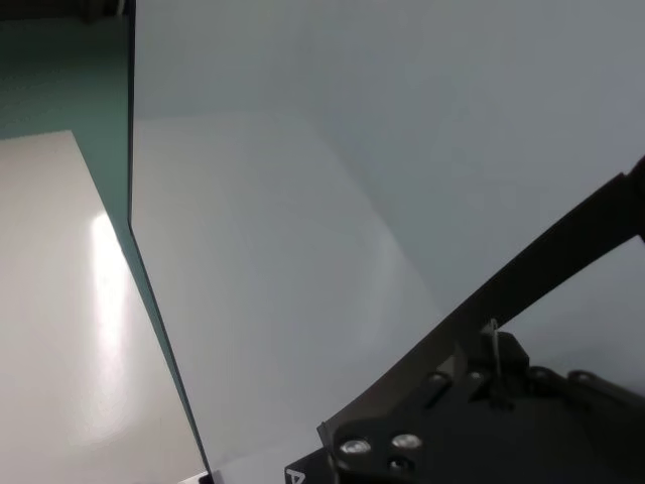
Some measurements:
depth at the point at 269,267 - 428 millimetres.
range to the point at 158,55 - 563 millimetres.
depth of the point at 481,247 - 220 millimetres.
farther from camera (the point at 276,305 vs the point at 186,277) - The point at 186,277.
